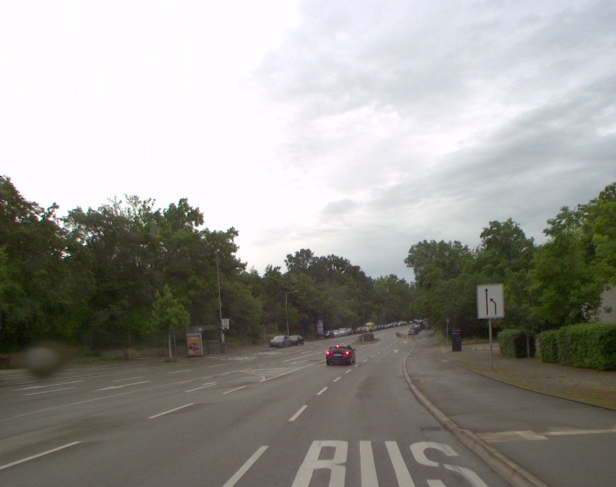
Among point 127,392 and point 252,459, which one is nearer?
point 252,459

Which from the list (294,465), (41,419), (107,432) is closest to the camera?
(294,465)

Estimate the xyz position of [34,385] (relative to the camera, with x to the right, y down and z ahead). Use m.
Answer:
(-11.66, 5.99, 22.58)

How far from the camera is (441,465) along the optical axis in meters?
6.55

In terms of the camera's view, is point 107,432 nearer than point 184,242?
Yes

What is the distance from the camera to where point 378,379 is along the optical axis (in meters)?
24.3

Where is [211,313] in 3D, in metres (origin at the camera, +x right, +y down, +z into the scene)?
(-10.39, 7.62, 57.84)

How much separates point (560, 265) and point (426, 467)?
859 inches

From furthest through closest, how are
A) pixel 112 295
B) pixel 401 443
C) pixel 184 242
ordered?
1. pixel 184 242
2. pixel 112 295
3. pixel 401 443

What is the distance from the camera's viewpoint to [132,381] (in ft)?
79.6

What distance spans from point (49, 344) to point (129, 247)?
419 inches

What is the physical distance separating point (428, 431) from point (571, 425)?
8.33 ft

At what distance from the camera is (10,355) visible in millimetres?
38197

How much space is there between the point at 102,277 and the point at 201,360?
1353cm

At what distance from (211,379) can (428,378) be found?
10.2 m

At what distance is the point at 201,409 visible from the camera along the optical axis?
13.2 metres

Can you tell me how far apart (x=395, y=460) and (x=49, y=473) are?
178 inches

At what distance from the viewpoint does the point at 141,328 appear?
4902 centimetres

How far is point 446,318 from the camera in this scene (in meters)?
66.6

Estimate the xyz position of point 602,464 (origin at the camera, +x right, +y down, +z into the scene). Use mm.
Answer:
(3331, 2424, 5497)

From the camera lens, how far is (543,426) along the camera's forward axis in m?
8.12

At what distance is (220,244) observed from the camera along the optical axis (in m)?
59.9

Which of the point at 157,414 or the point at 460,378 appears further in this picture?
the point at 460,378
